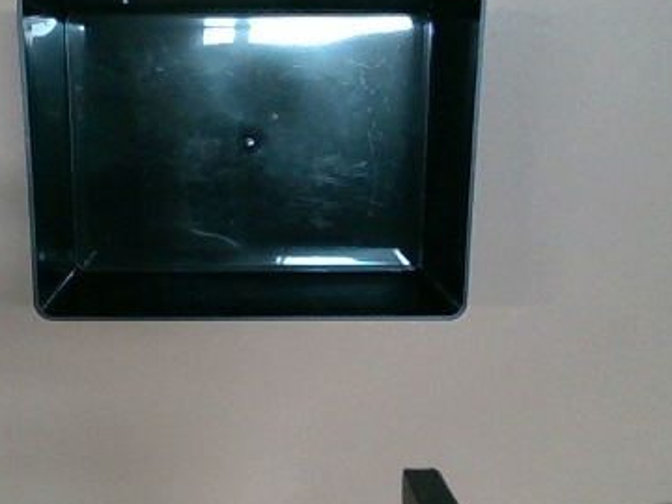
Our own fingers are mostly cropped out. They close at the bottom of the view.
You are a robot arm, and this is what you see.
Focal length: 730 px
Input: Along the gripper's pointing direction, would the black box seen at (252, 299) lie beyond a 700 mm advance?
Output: No
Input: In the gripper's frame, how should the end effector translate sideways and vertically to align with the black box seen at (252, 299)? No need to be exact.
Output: 3 cm to the right / 5 cm down
